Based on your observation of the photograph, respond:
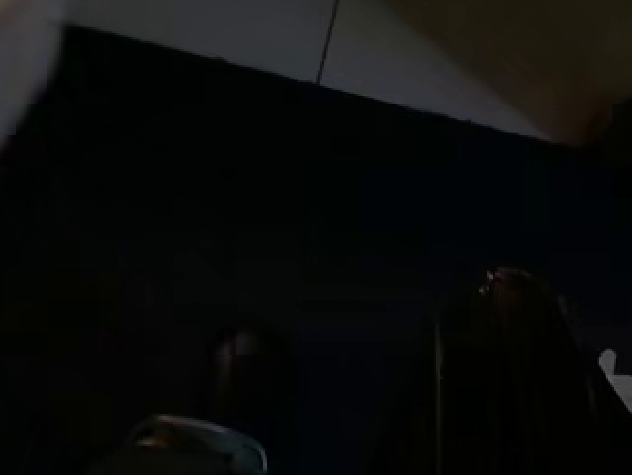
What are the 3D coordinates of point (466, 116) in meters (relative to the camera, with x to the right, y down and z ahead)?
(0.128, -0.103, 0.661)

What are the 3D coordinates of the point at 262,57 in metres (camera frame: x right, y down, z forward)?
(-0.043, -0.150, 0.665)

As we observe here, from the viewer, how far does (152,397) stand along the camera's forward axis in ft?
2.116

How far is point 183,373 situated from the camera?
64.6 centimetres

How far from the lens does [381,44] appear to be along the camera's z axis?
66.5cm

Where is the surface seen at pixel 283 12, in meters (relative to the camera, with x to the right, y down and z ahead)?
(-0.026, -0.190, 0.667)

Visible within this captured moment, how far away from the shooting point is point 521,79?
663mm

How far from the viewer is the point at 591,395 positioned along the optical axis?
0.079 m

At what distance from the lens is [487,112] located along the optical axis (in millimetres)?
662

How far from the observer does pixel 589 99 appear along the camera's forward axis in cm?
66.1

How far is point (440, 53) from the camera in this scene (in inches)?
26.15

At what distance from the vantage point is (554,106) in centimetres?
66.1
